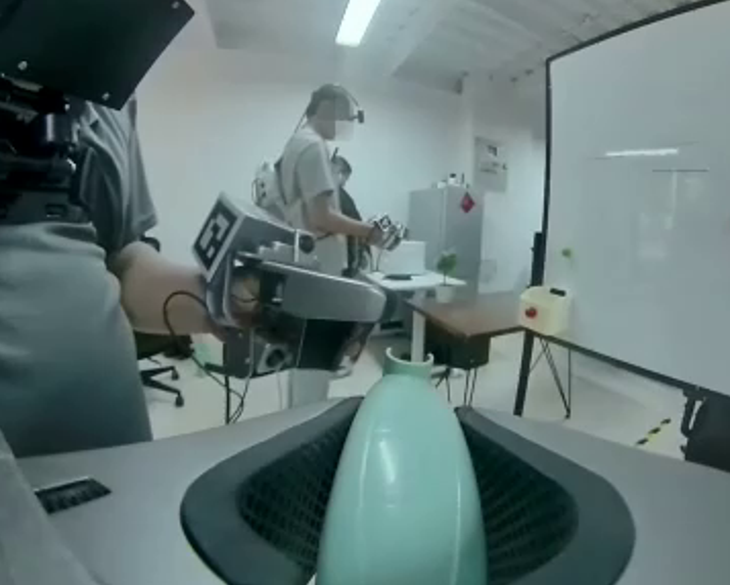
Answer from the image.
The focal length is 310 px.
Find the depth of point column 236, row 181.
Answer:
3.14 m
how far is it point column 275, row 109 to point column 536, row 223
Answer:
3.86 m
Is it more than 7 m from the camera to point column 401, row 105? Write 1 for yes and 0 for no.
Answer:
0
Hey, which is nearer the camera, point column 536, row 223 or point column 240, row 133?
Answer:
point column 240, row 133
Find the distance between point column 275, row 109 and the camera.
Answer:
3.07 m
